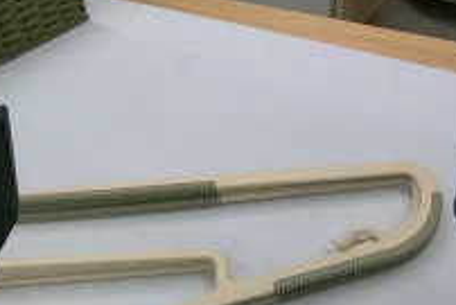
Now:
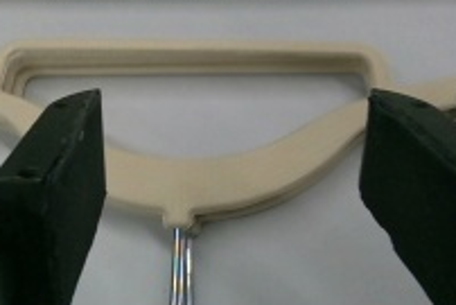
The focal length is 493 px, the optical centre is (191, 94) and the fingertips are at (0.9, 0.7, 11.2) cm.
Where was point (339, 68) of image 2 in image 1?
[200, 268]
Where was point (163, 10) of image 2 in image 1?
[83, 229]
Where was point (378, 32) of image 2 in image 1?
[234, 236]
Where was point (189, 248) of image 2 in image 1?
out of view
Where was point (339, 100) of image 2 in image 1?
[200, 292]
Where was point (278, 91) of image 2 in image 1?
[154, 289]
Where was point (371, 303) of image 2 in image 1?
out of view
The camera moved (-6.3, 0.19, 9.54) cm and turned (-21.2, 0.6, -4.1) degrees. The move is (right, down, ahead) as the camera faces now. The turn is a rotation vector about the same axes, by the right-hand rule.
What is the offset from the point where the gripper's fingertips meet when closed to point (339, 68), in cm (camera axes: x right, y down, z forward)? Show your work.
In image 1: (200, 268)
Lens distortion: small
Without the rotation = (200, 268) rotated by (21.2, -0.6, 4.1) degrees = (189, 79)
Parallax in x = 189 - 339 = -150 px
Pixels from centre = 189 - 191 = -2 px
Depth = (focal length * move right - pixels from centre * move ahead) / parallax = (493 * (-6.3) - (-2) * 9.54) / (-150) = (-3105.9 - (-19.08)) / (-150) = -3086.82 / (-150) = 20.6 cm
Right of the camera = (x - centre x) * depth / focal length = (339 - 191) * 20.6 / 493 = 6.2 cm
Down from the camera = (y - centre y) * depth / focal length = (68 - 94) * 20.6 / 493 = -1.1 cm
From the fingertips = (right, down, depth) - fingertips = (6.2, -1.1, 20.6) - (0.9, 0.7, 11.2) = (5.3, -1.8, 9.4) cm
Between the fingers? no
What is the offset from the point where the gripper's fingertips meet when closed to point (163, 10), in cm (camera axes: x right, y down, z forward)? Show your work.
In image 1: (83, 229)
Lens distortion: small
Without the rotation = (83, 229) rotated by (21.2, -0.6, 4.1) degrees = (78, 35)
Parallax in x = 78 - 163 = -85 px
Pixels from centre = 78 - 191 = -113 px
Depth = (focal length * move right - pixels from centre * move ahead) / parallax = (493 * (-6.3) - (-113) * 9.54) / (-85) = (-3105.9 - (-1078.02)) / (-85) = -2027.88 / (-85) = 23.9 cm
Right of the camera = (x - centre x) * depth / focal length = (163 - 191) * 23.9 / 493 = -1.4 cm
Down from the camera = (y - centre y) * depth / focal length = (10 - 94) * 23.9 / 493 = -4.1 cm
From the fingertips = (right, down, depth) - fingertips = (-1.4, -4.1, 23.9) - (0.9, 0.7, 11.2) = (-2.3, -4.8, 12.7) cm
Between the fingers? no
